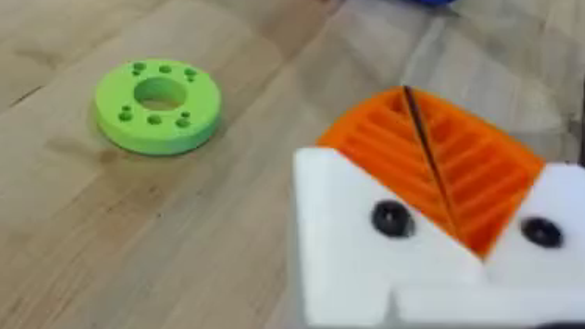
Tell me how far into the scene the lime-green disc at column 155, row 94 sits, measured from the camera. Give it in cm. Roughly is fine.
Looks like 42 cm.
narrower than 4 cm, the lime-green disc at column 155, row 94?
No
